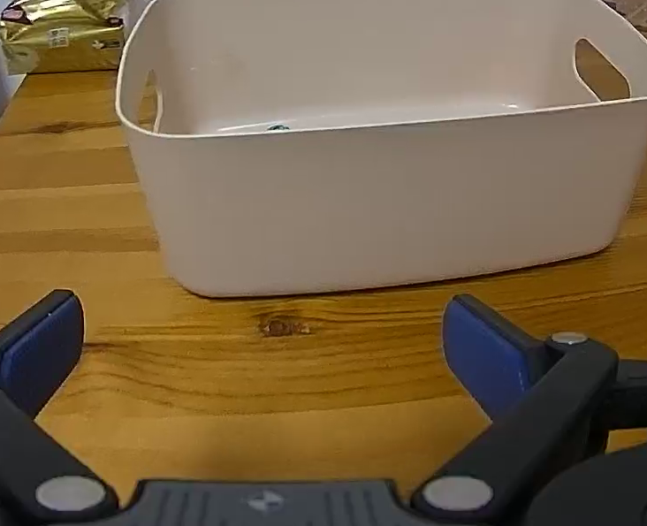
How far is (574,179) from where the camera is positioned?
322mm

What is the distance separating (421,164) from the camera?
0.977 feet

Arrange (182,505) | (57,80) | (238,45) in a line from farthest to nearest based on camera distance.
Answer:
(57,80), (238,45), (182,505)

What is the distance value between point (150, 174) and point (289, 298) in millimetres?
112

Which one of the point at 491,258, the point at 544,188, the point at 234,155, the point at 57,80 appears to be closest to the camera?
the point at 234,155

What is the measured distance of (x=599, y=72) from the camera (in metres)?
0.46

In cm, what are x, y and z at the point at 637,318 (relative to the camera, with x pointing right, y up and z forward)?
(18.0, -3.8, 34.9)

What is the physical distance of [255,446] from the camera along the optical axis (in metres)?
0.30

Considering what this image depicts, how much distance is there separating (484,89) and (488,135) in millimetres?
226

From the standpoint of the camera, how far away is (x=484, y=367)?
0.421 ft

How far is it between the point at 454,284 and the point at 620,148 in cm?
12.1

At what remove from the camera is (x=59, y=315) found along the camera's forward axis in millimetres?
130

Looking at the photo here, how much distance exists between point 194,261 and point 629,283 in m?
0.25

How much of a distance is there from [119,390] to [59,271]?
105mm

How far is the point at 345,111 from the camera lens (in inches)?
19.52

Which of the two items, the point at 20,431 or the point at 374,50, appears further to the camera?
the point at 374,50

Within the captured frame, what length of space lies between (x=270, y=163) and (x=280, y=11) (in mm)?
201

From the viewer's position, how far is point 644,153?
12.83 inches

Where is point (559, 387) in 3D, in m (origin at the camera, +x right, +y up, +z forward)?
(0.033, -0.019, 0.089)

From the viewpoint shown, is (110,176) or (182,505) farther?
(110,176)

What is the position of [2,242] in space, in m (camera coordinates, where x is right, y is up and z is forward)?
(-0.215, 0.008, 0.408)

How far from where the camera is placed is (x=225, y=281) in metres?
0.35

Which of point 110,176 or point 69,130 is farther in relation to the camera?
point 69,130
